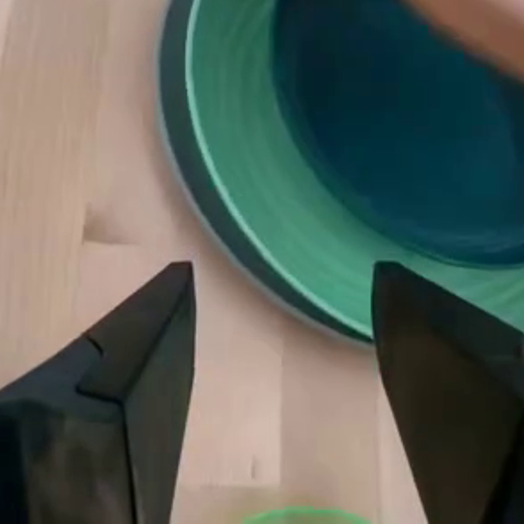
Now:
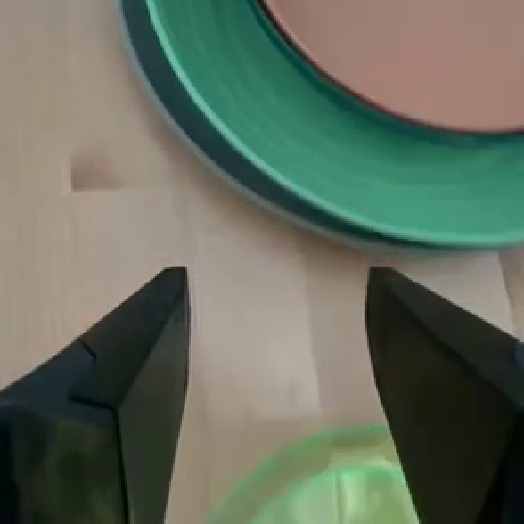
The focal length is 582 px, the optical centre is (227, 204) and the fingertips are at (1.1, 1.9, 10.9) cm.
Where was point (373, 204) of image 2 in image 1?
[349, 300]
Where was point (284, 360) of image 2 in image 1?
[252, 439]
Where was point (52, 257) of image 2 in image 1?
[54, 300]
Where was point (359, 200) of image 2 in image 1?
[336, 294]
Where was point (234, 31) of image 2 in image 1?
[258, 121]
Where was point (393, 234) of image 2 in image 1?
[361, 332]
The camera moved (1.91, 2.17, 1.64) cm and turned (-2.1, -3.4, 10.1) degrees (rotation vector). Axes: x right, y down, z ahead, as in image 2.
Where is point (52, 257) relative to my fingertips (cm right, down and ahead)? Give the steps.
Match in image 1: (54, 300)
Lens distortion: small
With the camera's turn undone = (54, 300) rotated by (2.1, 3.4, -10.1) degrees = (109, 302)
Parallax in x = 109 - 52 = 57 px
Pixels from centre = 109 - 227 = -118 px
Depth = (focal length * move right - pixels from centre * move ahead) / parallax = (582 * 1.91 - (-118) * 1.64) / 57 = (1111.62 - (-193.52)) / 57 = 1305.14 / 57 = 22.9 cm
Right of the camera = (x - centre x) * depth / focal length = (52 - 227) * 22.9 / 582 = -6.9 cm
Down from the camera = (y - centre y) * depth / focal length = (257 - 204) * 22.9 / 582 = 2.1 cm
Offset = (right, down, depth) - fingertips = (-6.9, 2.1, 22.9) - (1.1, 1.9, 10.9) = (-8.0, 0.2, 12.0) cm
Between the fingers? no
